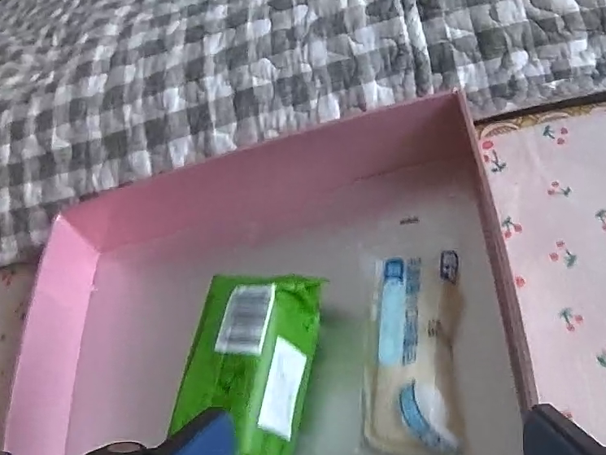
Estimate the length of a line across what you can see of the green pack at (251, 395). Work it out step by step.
Actual size: about 5.2 cm
Edge pixels: (181, 381), (302, 406)
Size in pixels = sqrt((302 - 181)^2 + (406 - 381)^2) = 124 px
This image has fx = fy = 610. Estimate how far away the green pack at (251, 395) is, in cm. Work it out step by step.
Distance from the camera = focal length * actual size / size in pixels = 610 * 5.2 / 124 = 25.6 cm
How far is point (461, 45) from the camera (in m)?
0.319
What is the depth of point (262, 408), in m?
0.234
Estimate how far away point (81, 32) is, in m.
0.422
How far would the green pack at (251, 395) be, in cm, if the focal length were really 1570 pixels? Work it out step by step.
Distance from the camera = focal length * actual size / size in pixels = 1570 * 5.2 / 124 = 65.8 cm
